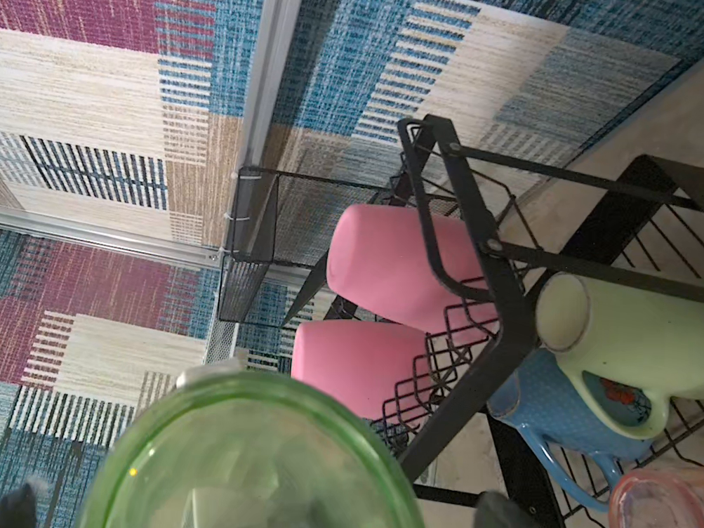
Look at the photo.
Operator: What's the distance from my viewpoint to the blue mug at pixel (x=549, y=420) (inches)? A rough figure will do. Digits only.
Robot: 17
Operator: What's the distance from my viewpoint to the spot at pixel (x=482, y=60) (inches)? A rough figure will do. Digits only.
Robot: 21
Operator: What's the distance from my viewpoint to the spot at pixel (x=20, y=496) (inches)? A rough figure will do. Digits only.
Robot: 3
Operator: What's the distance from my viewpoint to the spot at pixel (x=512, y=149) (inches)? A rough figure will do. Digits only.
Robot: 25
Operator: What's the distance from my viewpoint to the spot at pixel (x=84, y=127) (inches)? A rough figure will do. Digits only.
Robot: 24
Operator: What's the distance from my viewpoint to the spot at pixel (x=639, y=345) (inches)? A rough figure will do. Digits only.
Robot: 15
